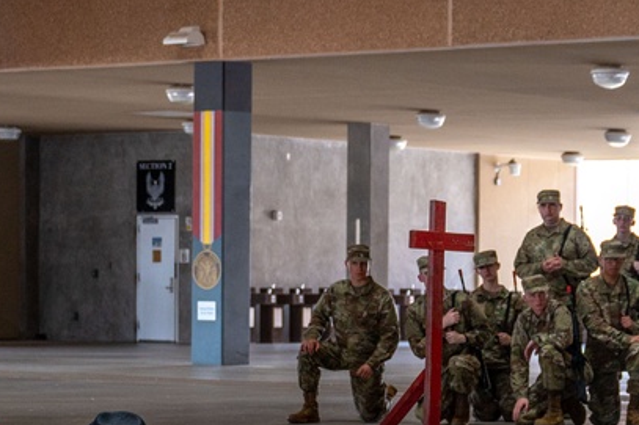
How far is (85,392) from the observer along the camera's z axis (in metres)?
19.9

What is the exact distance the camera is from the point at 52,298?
36029 millimetres

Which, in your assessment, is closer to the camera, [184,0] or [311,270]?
[184,0]

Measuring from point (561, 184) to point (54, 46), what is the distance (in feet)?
63.8

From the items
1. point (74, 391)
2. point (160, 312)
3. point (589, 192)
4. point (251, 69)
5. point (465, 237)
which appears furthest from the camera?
point (589, 192)

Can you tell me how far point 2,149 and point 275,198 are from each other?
515cm

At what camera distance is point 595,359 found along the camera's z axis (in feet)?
54.0

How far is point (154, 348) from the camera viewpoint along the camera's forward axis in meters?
31.6

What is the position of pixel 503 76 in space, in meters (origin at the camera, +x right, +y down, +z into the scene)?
(2.28, -1.70, 24.20)

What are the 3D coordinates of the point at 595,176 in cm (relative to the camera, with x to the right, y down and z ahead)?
(620, -81, 4358)

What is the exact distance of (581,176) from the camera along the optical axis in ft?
143

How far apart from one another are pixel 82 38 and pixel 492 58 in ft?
17.0

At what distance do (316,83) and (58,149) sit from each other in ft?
36.9

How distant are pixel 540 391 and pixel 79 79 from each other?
1105cm

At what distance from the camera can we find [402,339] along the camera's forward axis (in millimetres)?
35477

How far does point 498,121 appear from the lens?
31.8m

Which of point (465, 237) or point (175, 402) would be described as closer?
point (465, 237)

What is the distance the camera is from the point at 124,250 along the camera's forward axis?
35026mm

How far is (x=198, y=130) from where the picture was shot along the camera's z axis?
955 inches

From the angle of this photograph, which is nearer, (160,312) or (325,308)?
(325,308)

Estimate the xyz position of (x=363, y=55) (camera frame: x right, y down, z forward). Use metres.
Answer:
(0.50, -1.78, 22.16)

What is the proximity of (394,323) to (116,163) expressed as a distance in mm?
18763

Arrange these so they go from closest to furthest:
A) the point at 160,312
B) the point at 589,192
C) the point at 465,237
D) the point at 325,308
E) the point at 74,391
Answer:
the point at 465,237 < the point at 325,308 < the point at 74,391 < the point at 160,312 < the point at 589,192
